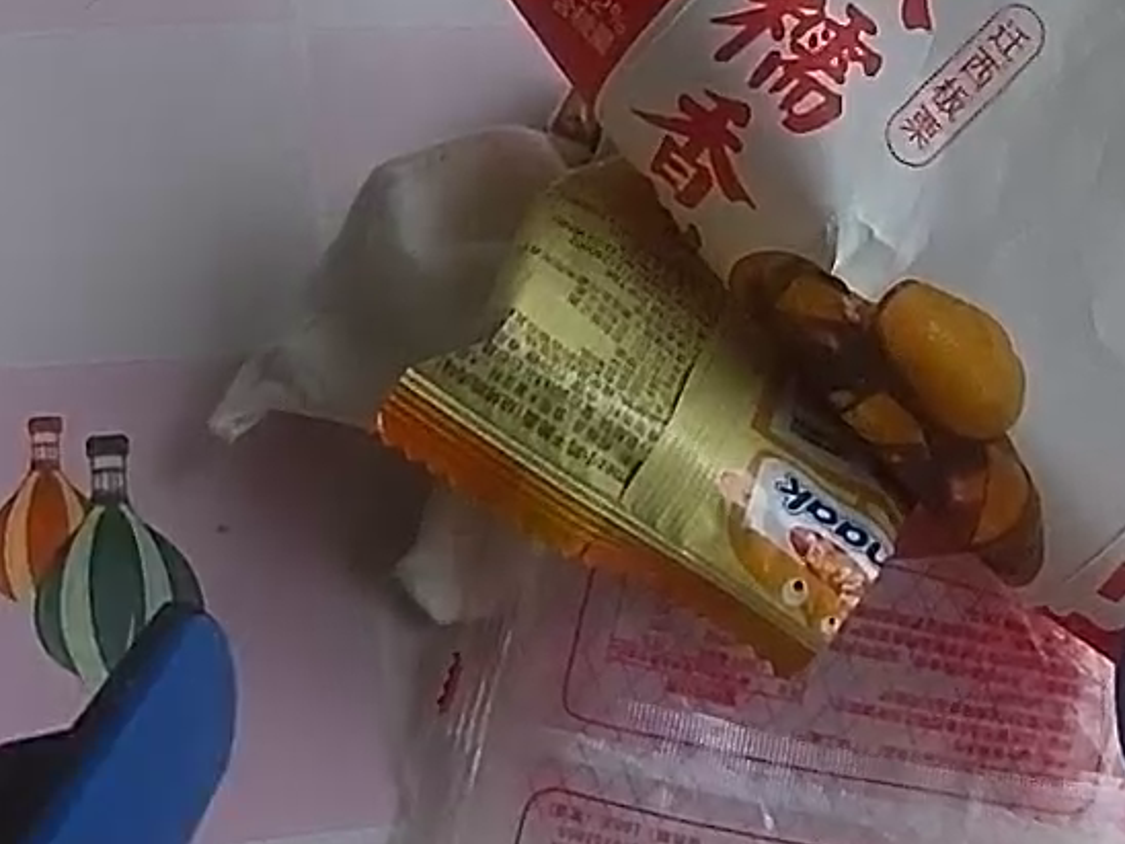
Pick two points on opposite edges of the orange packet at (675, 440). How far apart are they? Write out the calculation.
Actual span ~ 7.1 cm
Edge pixels: (494, 297), (863, 589)
Span in the image = sqrt((863 - 494)**2 + (589 - 297)**2) = 471 px
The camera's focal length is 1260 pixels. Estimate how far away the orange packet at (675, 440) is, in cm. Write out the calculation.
Depth = focal length * actual span / span in the image = 1260 * 7.1 / 471 = 19.0 cm
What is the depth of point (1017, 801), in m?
0.19
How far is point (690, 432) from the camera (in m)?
0.19
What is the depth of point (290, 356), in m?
0.21
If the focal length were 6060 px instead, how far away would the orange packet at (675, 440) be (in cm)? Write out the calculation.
Depth = focal length * actual span / span in the image = 6060 * 7.1 / 471 = 91.4 cm
